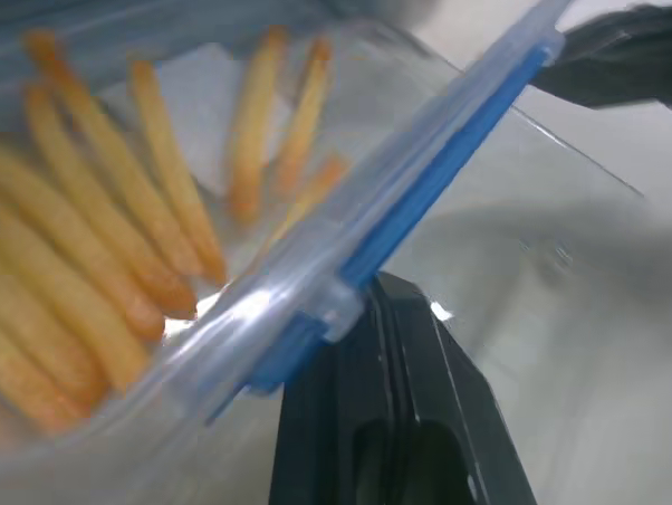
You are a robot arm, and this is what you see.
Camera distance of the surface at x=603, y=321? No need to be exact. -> 168 mm
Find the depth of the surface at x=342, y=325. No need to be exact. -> 69 mm
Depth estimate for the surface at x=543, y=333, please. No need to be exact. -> 159 mm
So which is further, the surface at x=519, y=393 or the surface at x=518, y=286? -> The surface at x=518, y=286
